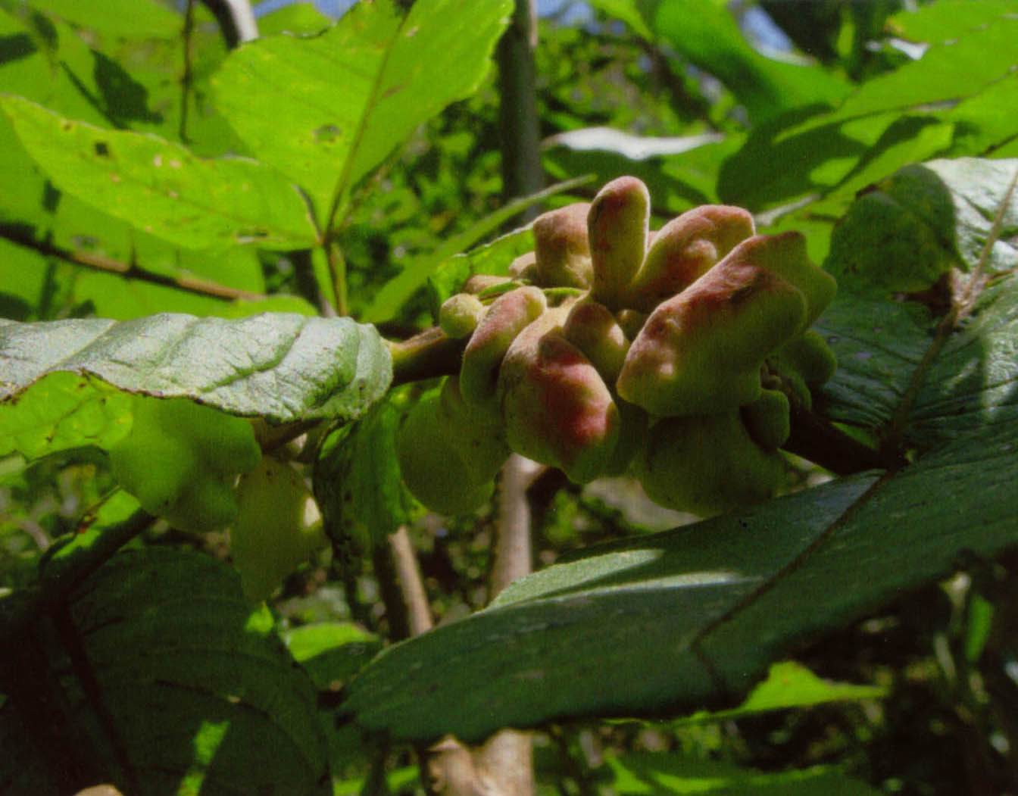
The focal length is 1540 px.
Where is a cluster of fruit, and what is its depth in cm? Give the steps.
Pixel: (630, 357)
Opposite edges: (404, 425), (832, 296)
Span in pixels = sqrt((832 - 404)^2 + (425 - 296)^2) = 447 px
Real span ≈ 6.3 cm
Depth = focal length * real span / span in pixels = 1540 * 6.3 / 447 = 21.7 cm
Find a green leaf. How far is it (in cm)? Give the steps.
Pixel: (450, 251)
Opposite edges: (363, 313), (586, 177)
Span in pixels = sqrt((586 - 363)^2 + (313 - 177)^2) = 261 px
Real span ≈ 4.9 cm
Depth = focal length * real span / span in pixels = 1540 * 4.9 / 261 = 28.9 cm
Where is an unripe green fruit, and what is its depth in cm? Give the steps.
Pixel: (713, 340)
Opposite edges: (635, 403), (784, 279)
Span in pixels = sqrt((784 - 635)^2 + (403 - 279)^2) = 194 px
Real span ≈ 2.6 cm
Depth = focal length * real span / span in pixels = 1540 * 2.6 / 194 = 20.6 cm
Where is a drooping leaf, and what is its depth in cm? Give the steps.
Pixel: (363, 478)
Opposite edges: (358, 541), (375, 406)
Span in pixels = sqrt((375 - 358)^2 + (541 - 406)^2) = 136 px
Real span ≈ 2.3 cm
Depth = focal length * real span / span in pixels = 1540 * 2.3 / 136 = 26.0 cm
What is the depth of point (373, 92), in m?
0.278
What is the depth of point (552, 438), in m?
0.208
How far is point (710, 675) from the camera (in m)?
0.171
